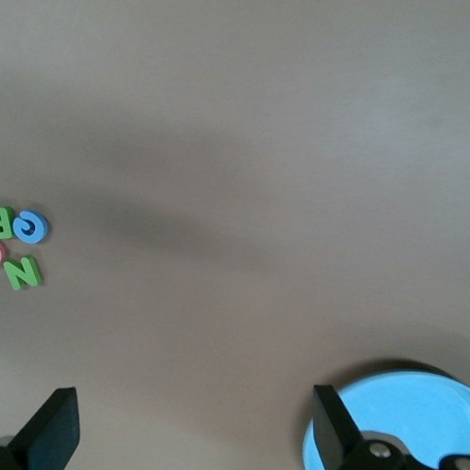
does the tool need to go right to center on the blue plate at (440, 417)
Yes.
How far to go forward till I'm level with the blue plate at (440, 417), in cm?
Roughly 22.5 centimeters ahead of the tips.
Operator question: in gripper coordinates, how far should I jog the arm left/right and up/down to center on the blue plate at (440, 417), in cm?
You'd move 23.8 centimeters right and 14.1 centimeters down.
